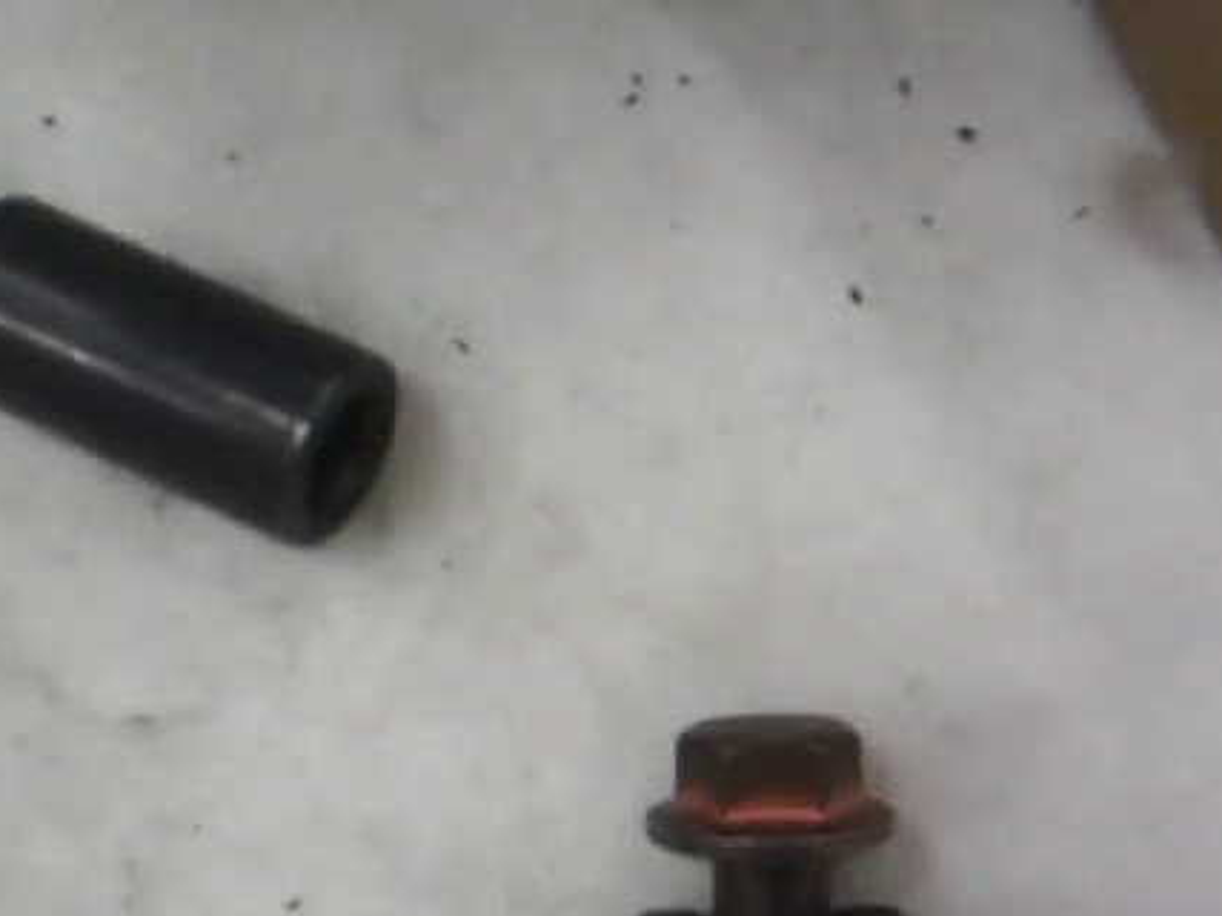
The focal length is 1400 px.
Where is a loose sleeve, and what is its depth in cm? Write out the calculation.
Location: (155, 370)
Edges: (113, 460), (200, 273)
Apparent size = √((200 - 113)² + (460 - 273)²) = 206 px
Actual size ≈ 1.7 cm
Distance = focal length · actual size / apparent size = 1400 · 1.7 / 206 = 11.6 cm
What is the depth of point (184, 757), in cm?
12.8
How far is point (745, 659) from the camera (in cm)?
12.6
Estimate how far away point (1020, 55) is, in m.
0.125
